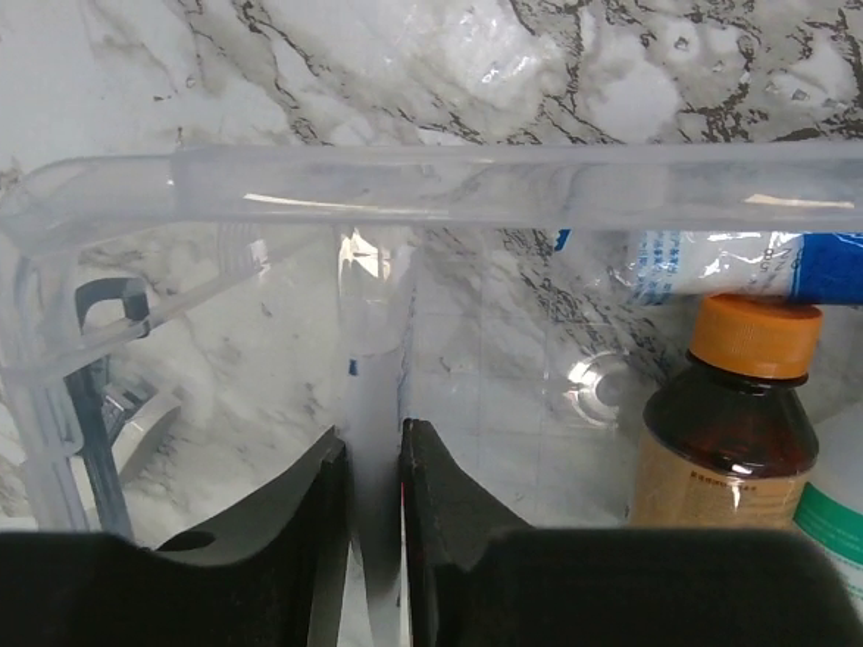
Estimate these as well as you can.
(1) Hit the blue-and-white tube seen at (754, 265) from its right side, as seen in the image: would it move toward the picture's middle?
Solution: Yes
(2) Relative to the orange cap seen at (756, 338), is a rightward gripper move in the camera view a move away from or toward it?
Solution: Toward
